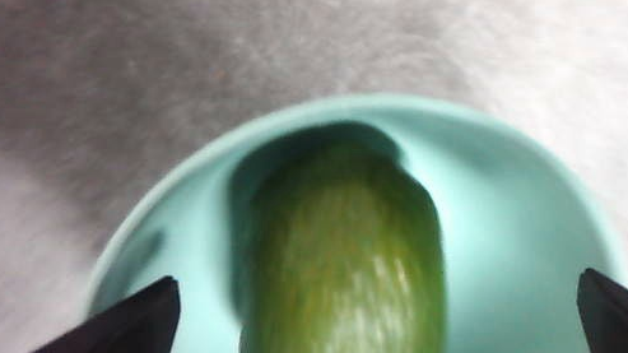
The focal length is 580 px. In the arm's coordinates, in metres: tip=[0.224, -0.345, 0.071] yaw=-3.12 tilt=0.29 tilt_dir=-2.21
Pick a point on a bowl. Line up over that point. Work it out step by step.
Bowl: at (524, 264)
Going straight down, the gripper lands at: (385, 288)
Offset right in the image ≈ 0.046 m
Offset up in the image ≈ -0.009 m (measured in the arm's xy plane; from this camera angle, the point appears above the landing spot)
Image right, in the arm's axes = (cos(yaw), sin(yaw)) = (cos(-3.12), sin(-3.12)) = (-1.000, -0.022)
Image up, in the arm's axes = (-sin(yaw), cos(yaw)) = (0.022, -1.000)
Move = offset right × image right + offset up × image up = 0.046 × (-1.000, -0.022) + (-0.009) × (0.022, -1.000) = (-0.046, 0.008) m
Goal = tip + move = (0.224, -0.345) + (-0.046, 0.008) = (0.178, -0.337) m
Length of the move = √((-0.046)² + 0.008²) = 0.047 m
Lined up before moving (within 0.02 m)? 0.047 ≥ 0.02, so no
